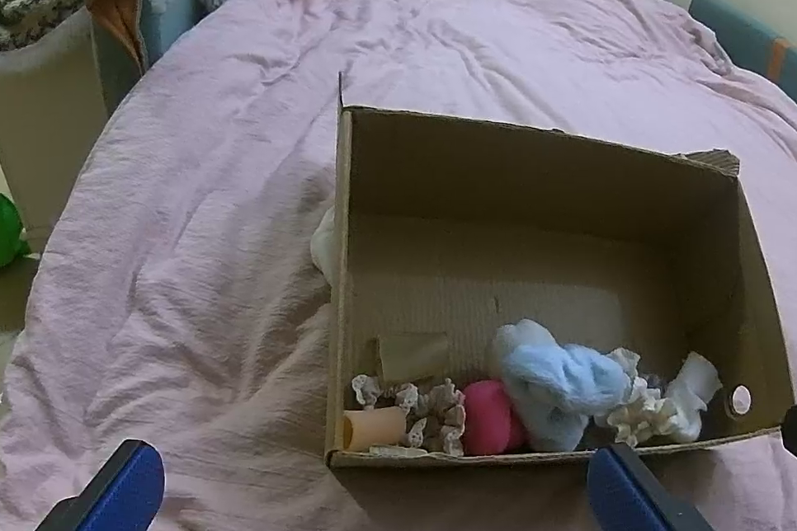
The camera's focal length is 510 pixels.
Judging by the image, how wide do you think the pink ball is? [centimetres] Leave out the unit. 2.9
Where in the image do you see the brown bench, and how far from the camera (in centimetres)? Brown bench not found
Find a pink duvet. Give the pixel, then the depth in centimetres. (233,328), 34.1 cm
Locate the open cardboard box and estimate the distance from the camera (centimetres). (547,262), 36.1 cm
